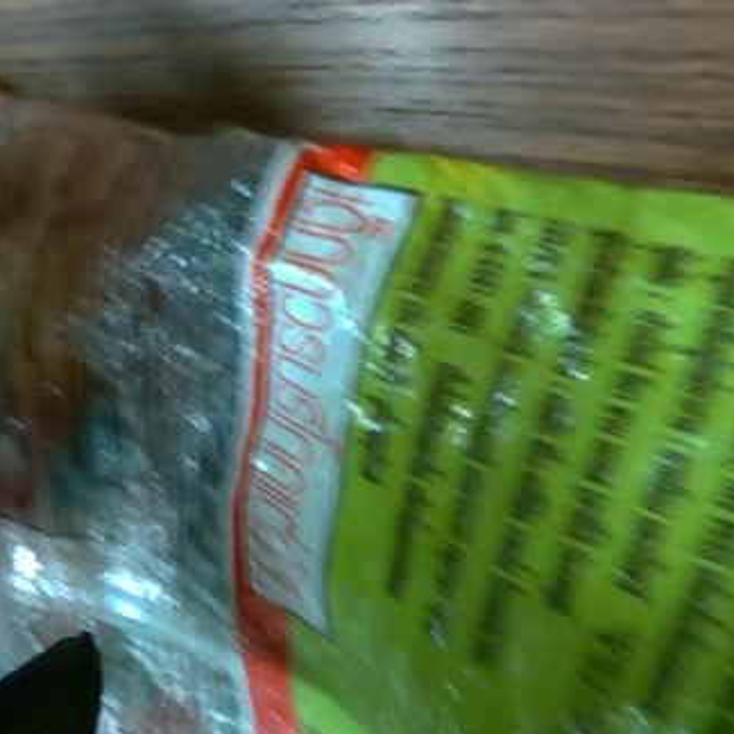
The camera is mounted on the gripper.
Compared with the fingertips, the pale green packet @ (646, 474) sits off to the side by 3.0 centimeters to the right.
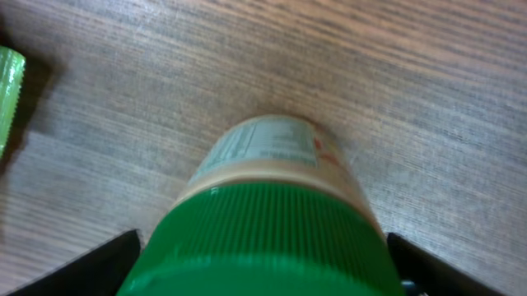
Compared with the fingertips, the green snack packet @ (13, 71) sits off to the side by 10.0 centimeters to the left.
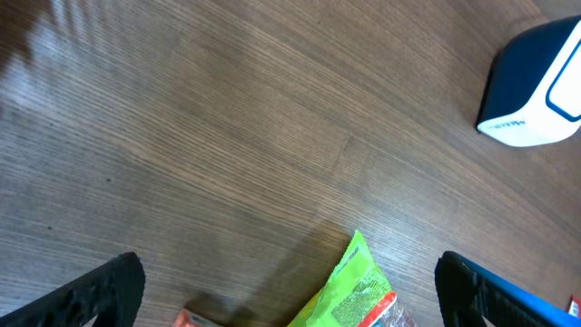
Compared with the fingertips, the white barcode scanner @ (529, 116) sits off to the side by 24.1 centimeters to the right.
